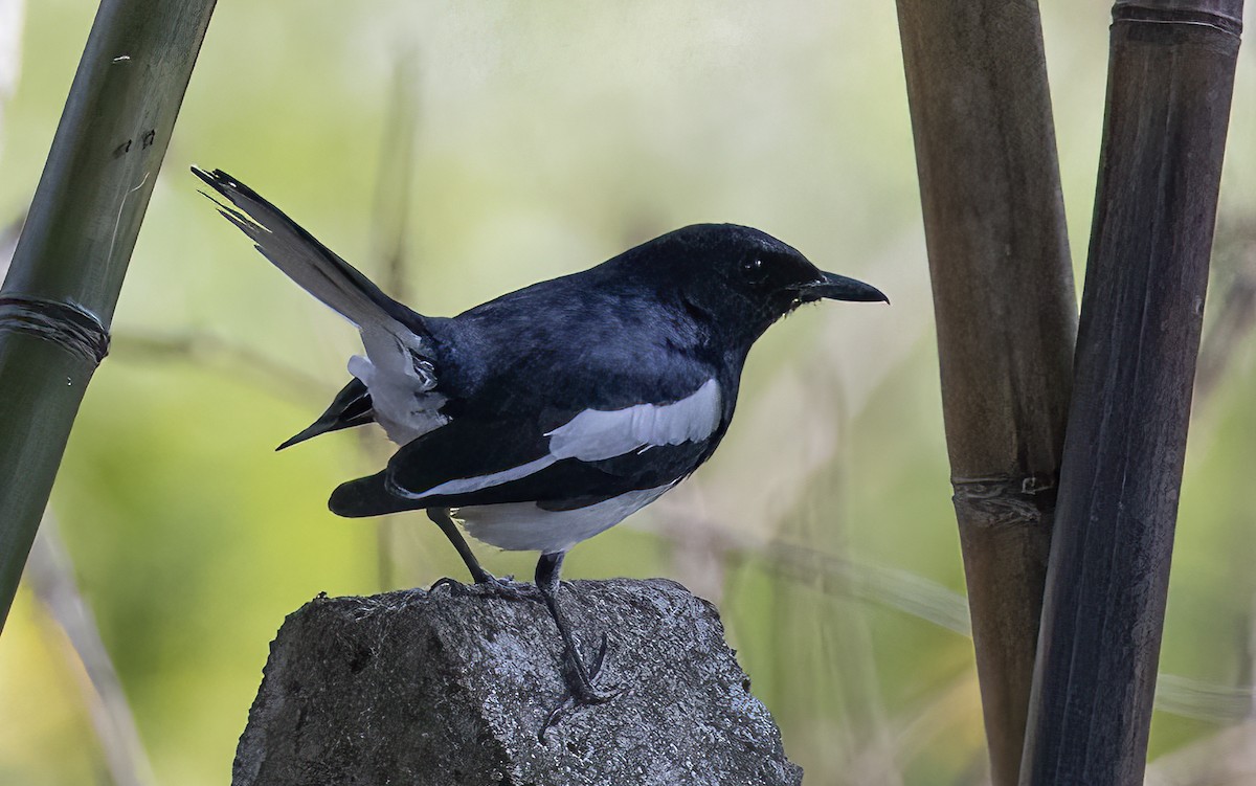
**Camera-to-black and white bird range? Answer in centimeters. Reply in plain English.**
The black and white bird sits about 40.4 cm away.

